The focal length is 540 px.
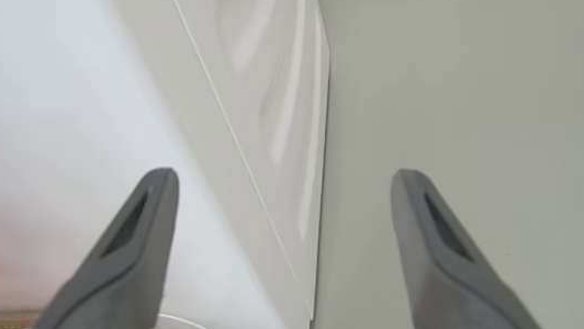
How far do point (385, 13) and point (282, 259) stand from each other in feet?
1.761

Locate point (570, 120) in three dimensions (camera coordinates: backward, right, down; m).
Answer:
(-0.599, 0.304, -0.049)

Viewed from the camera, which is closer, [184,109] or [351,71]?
[184,109]

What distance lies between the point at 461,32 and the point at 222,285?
21.73 inches

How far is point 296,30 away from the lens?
54.9 centimetres

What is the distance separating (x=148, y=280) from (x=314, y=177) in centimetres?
48.2

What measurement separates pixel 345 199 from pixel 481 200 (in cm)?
14.0

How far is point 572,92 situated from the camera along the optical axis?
62.5cm

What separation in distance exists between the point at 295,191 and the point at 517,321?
40.6 cm

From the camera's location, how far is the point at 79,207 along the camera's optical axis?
305mm

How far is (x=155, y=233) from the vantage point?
0.300 ft

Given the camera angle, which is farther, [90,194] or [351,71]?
[351,71]

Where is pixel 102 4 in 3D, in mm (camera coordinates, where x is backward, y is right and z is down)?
(-203, -74, -62)

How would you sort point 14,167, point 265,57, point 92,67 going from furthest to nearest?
point 265,57 → point 14,167 → point 92,67

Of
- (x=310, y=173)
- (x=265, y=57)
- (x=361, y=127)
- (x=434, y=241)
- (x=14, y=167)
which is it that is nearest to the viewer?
(x=434, y=241)

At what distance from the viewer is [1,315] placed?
42.0cm

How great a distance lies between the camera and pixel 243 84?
1.159 ft

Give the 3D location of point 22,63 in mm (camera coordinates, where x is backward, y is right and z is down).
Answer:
(-227, -118, -44)

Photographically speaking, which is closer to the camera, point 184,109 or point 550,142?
point 184,109

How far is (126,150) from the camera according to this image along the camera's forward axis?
0.264 metres

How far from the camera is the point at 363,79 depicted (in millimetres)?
731

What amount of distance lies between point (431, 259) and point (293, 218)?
14.92 inches

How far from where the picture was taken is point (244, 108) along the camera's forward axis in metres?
0.349
